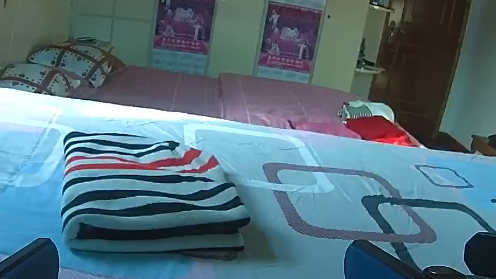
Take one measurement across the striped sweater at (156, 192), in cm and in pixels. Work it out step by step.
True size ≈ 22.0 cm
Opposite edges: (63, 190), (238, 195)
Size in the image = √((238 - 63)² + (195 - 190)²) = 175 px
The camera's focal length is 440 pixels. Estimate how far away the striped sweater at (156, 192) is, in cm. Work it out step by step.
Distance from the camera = focal length × true size / size in the image = 440 × 22.0 / 175 = 55.3 cm
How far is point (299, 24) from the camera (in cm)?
304.7
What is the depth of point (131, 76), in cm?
239.6
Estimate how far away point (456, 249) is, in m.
0.586
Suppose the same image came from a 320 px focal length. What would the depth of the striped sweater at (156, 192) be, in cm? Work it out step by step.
Distance from the camera = focal length × true size / size in the image = 320 × 22.0 / 175 = 40.2 cm
